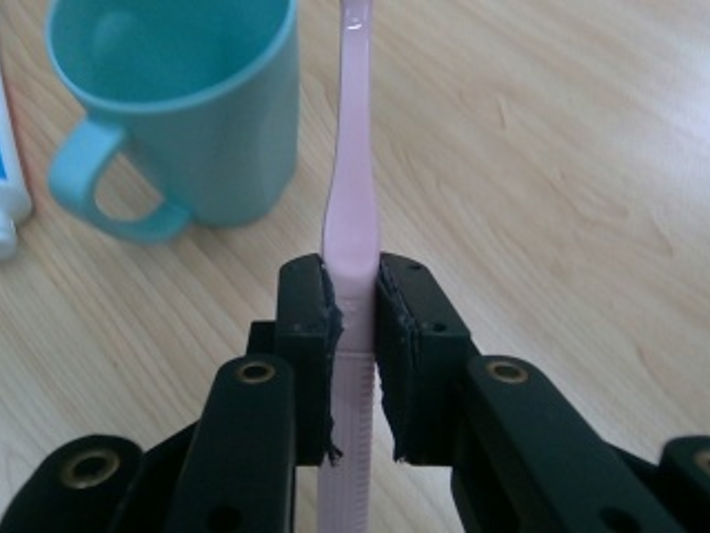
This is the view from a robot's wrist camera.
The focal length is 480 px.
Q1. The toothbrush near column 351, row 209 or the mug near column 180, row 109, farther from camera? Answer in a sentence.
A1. The mug is the more distant one.

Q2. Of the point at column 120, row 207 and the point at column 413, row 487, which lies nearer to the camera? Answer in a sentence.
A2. The point at column 413, row 487 is closest.

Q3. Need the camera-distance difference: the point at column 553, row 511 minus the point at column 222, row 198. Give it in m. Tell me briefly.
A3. Estimated -0.159 meters.

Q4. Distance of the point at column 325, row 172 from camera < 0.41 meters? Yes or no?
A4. yes

